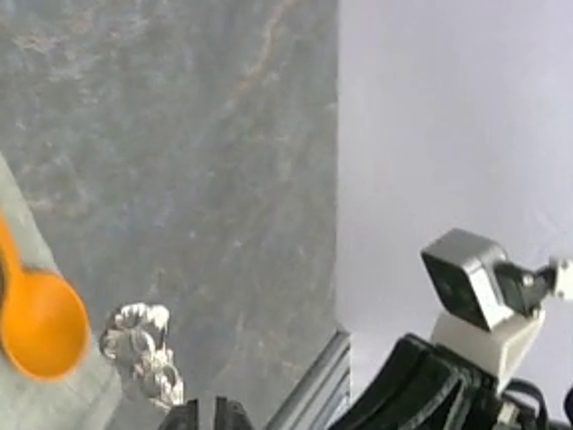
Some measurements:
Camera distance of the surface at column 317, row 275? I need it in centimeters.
It's about 72.9 cm away.

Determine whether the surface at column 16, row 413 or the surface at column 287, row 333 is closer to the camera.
Looks like the surface at column 16, row 413.

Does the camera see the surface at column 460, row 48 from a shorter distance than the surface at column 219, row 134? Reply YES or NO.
NO.

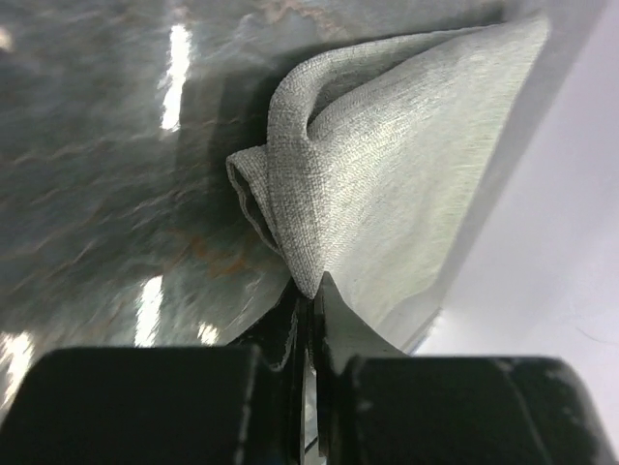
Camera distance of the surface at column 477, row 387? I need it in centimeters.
It's about 3.2 cm away.

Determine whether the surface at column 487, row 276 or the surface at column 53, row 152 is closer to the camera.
Looks like the surface at column 53, row 152.

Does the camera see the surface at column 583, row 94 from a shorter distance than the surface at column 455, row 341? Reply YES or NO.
YES.

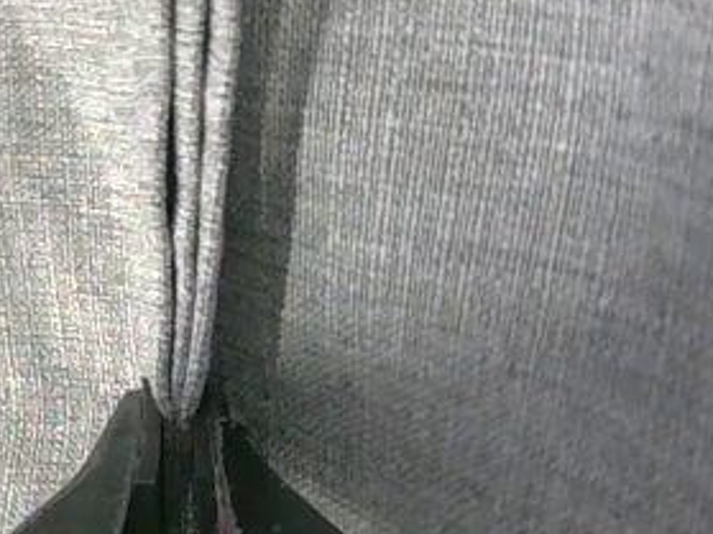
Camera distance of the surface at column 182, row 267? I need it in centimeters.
It's about 13.6 cm away.

